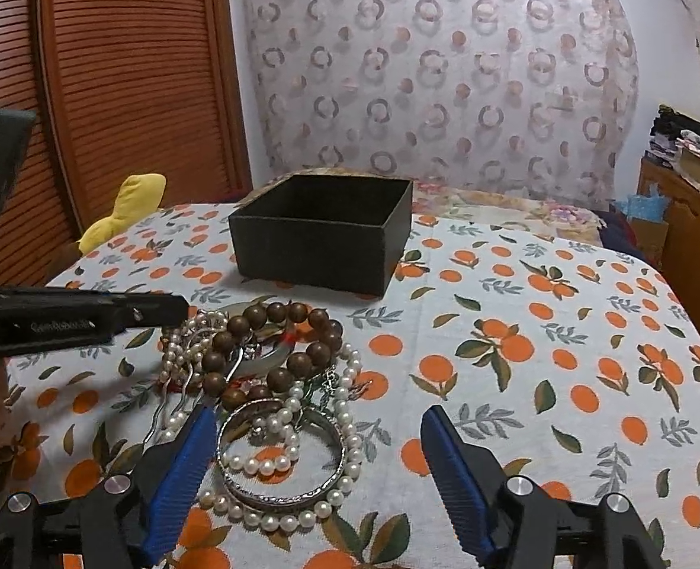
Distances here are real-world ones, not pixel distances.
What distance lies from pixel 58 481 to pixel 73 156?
0.872 meters

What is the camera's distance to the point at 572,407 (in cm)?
17.5

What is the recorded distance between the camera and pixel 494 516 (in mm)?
65

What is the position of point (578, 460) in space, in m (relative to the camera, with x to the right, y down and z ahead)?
(0.121, 0.086, 0.145)

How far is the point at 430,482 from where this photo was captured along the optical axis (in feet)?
0.479

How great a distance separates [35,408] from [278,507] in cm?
19.5

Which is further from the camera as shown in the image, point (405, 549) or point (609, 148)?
point (609, 148)

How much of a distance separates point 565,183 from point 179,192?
197.0cm

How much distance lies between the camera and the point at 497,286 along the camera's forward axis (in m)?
0.284

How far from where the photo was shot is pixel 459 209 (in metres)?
1.231

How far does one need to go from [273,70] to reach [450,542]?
7.966 ft

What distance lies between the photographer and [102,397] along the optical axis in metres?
0.189

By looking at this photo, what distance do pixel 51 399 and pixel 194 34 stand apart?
4.311ft

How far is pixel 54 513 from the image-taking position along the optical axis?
0.167 feet

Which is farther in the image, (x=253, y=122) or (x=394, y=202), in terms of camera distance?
(x=253, y=122)

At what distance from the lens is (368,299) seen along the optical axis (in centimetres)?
27.3

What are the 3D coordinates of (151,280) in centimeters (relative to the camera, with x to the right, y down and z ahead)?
(-19.0, -0.7, 31.5)

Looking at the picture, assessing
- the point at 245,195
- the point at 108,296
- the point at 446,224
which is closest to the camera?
the point at 108,296

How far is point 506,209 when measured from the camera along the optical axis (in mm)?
1229

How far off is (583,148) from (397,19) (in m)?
1.251

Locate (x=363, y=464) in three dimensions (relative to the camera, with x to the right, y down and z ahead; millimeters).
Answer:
(7, 84, 157)

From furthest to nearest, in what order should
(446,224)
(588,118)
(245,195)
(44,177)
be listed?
(588,118), (245,195), (44,177), (446,224)

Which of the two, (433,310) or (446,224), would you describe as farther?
(446,224)
